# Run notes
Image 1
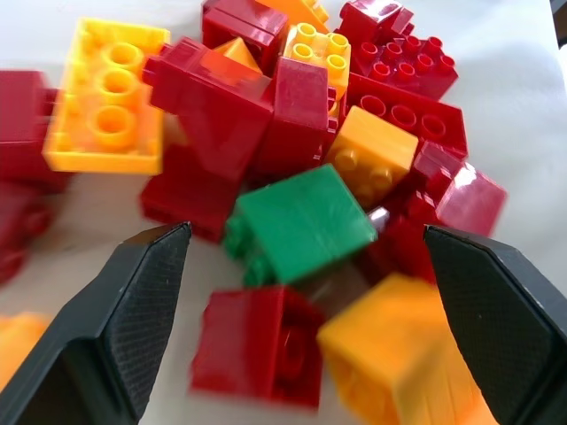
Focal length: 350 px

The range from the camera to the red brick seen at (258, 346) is 0.095 meters.
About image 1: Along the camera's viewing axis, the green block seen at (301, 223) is 0.112 meters out.
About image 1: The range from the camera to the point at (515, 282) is 0.065 meters.
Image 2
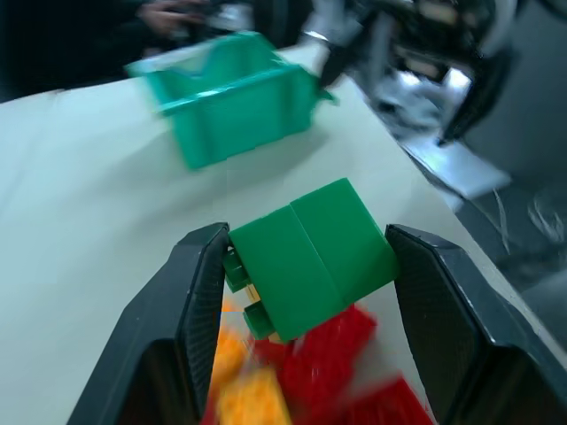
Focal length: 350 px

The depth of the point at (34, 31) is 0.808 meters.
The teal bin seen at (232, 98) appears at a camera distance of 0.320 meters.
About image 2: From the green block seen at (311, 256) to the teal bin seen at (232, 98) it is 0.259 meters.
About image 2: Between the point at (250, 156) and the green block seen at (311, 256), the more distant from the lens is the point at (250, 156).
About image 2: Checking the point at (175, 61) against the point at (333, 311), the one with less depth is the point at (333, 311).
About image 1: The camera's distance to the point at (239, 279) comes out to 0.123 meters.
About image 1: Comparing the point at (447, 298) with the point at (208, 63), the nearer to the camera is the point at (447, 298).
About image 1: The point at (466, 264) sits 0.080 meters from the camera.
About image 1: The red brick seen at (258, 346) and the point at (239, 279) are 0.031 meters apart.
